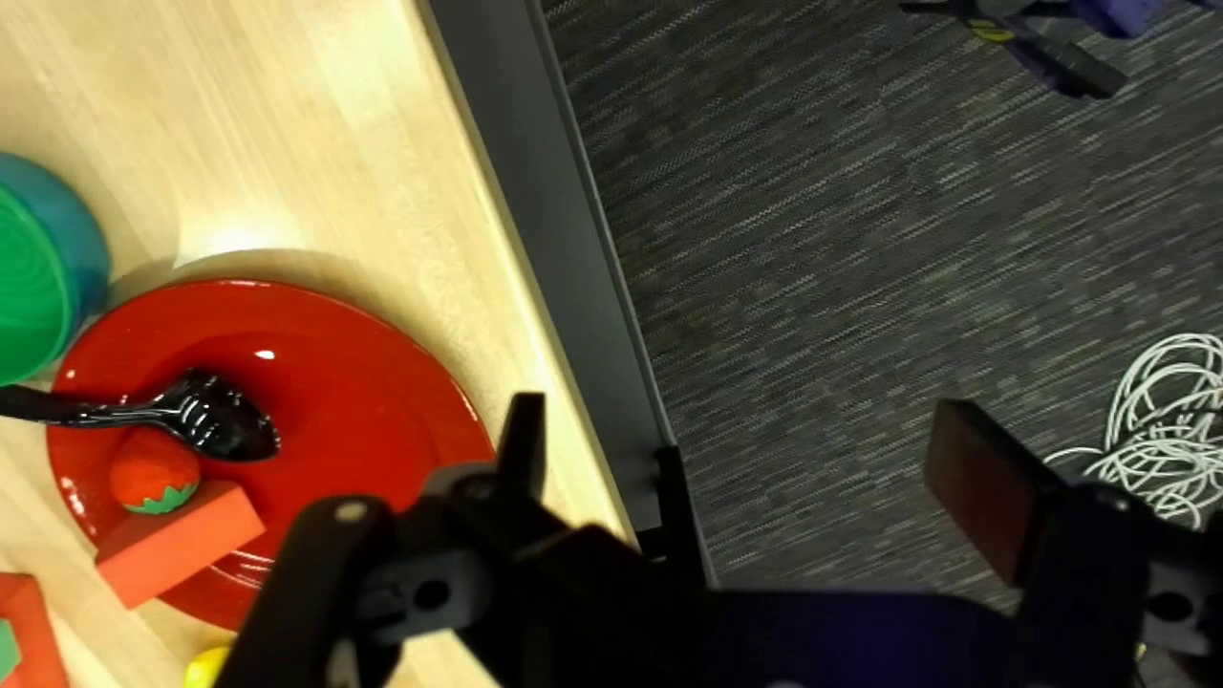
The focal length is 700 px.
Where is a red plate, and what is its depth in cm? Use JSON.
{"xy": [344, 382], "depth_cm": 40.0}
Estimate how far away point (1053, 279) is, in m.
1.383
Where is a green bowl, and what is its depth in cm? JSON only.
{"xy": [34, 277], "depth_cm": 36.7}
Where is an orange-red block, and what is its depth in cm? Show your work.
Location: (182, 539)
Opposite edges: (162, 515), (196, 572)
Span in the image = sqrt((196 - 162)^2 + (572 - 515)^2) = 66 px
True span: about 3.8 cm
Distance = focal length * true span / span in the image = 700 * 3.8 / 66 = 40.3 cm
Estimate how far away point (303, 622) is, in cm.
8.4
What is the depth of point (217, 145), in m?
0.350
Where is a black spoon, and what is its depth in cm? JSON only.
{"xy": [221, 421], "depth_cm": 39.1}
